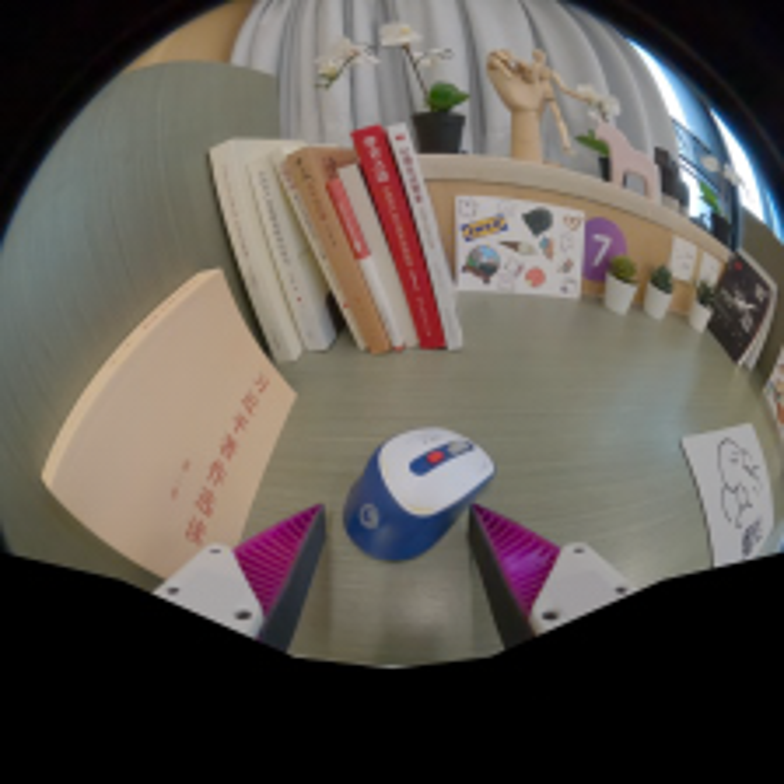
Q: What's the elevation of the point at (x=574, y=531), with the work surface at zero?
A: about 0 millimeters
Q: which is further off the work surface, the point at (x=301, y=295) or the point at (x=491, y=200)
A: the point at (x=491, y=200)
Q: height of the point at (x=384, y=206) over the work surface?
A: about 159 millimeters
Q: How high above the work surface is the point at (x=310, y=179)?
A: about 197 millimeters
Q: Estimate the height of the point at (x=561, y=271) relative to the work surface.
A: about 43 millimeters
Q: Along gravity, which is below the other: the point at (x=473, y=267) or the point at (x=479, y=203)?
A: the point at (x=473, y=267)
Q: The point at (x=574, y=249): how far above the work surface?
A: about 81 millimeters
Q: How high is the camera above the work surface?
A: about 201 millimeters
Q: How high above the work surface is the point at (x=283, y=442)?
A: about 0 millimeters
